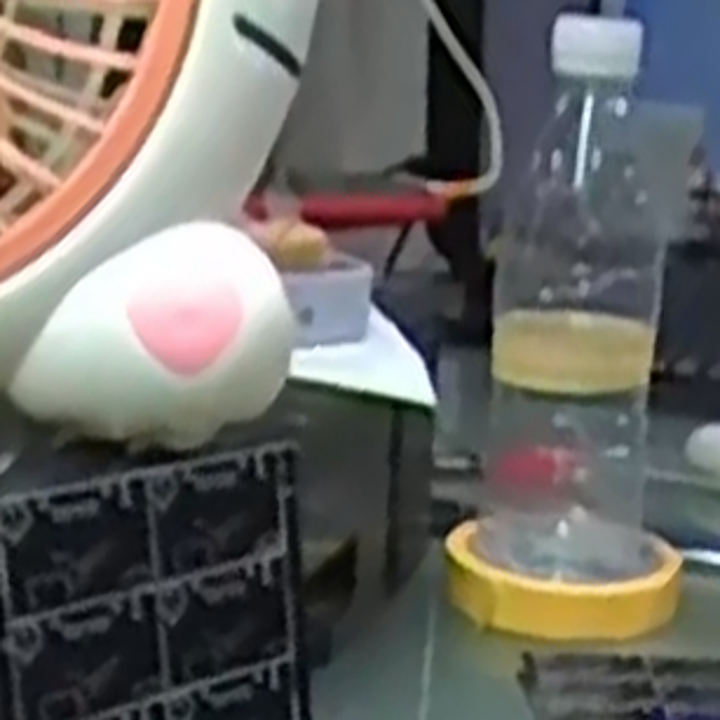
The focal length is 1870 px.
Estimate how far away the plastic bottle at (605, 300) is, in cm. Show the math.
Opposite edges: (624, 17), (549, 508)
True span: about 19.2 cm
Span in the image = sqrt((624 - 549)^2 + (508 - 17)^2) = 497 px
Depth = focal length * true span / span in the image = 1870 * 19.2 / 497 = 72.2 cm
